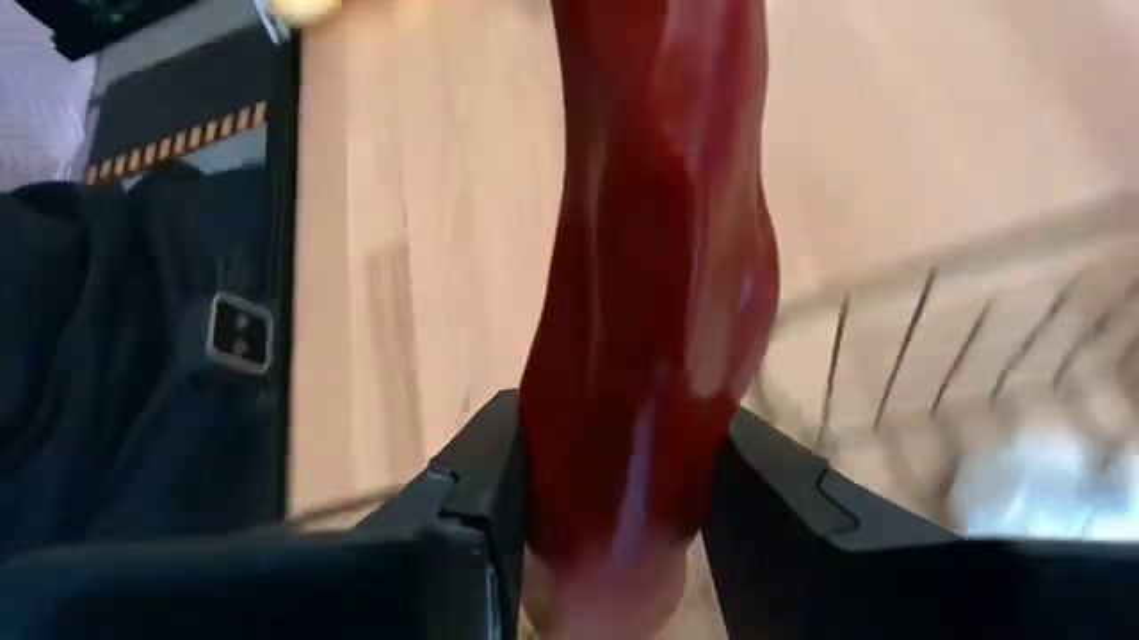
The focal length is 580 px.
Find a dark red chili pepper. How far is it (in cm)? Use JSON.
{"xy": [662, 294], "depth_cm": 6.8}
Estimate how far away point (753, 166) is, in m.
0.07
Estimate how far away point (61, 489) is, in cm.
38.6
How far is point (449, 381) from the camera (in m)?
0.35
